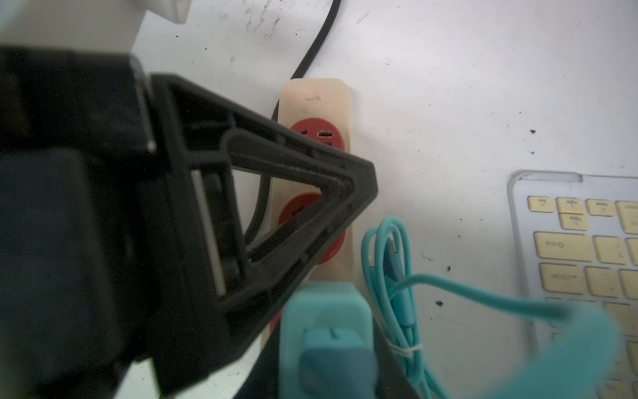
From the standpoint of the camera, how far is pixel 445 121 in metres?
0.169

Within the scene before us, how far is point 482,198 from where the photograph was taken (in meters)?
0.150

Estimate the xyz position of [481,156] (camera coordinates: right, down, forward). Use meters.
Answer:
(0.114, -0.028, 0.159)

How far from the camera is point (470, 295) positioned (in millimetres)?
134

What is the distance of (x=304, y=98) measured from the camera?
15.1 cm

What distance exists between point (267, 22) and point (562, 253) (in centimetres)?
28.2

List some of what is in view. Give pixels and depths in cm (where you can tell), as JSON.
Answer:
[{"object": "teal charger plug", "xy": [324, 321]}, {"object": "cream power strip", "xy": [315, 100], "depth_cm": 15.0}]

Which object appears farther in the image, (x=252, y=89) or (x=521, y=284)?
(x=252, y=89)

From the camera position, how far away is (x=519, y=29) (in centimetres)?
19.0

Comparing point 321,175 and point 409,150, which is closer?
point 321,175

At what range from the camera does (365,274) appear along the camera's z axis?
0.433 ft

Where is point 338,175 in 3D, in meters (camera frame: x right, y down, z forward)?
(0.008, -0.009, 0.096)

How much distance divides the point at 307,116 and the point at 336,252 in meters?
0.083

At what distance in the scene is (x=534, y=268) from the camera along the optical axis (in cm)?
13.5

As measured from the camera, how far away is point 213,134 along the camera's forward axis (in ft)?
0.214

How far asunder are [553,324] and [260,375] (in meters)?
0.163

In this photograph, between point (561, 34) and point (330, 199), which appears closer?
point (330, 199)

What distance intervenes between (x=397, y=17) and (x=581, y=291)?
0.760ft
